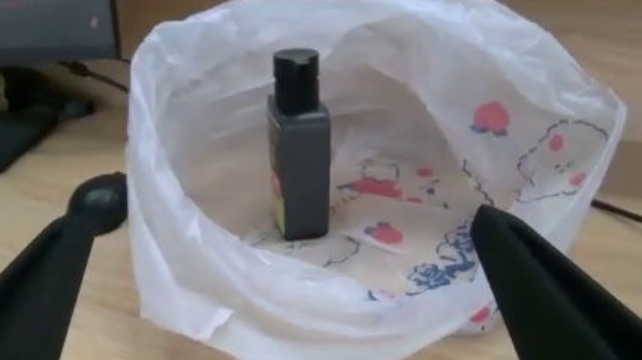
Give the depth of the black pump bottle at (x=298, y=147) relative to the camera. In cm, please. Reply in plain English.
In camera coordinates, the black pump bottle at (x=298, y=147) has a depth of 34.6 cm.
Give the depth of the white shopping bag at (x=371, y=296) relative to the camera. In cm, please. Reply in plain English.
In camera coordinates, the white shopping bag at (x=371, y=296) has a depth of 30.6 cm.
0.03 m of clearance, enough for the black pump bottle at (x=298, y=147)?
No
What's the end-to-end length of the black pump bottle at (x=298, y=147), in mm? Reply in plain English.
From one end to the other, the black pump bottle at (x=298, y=147) is roughly 138 mm.
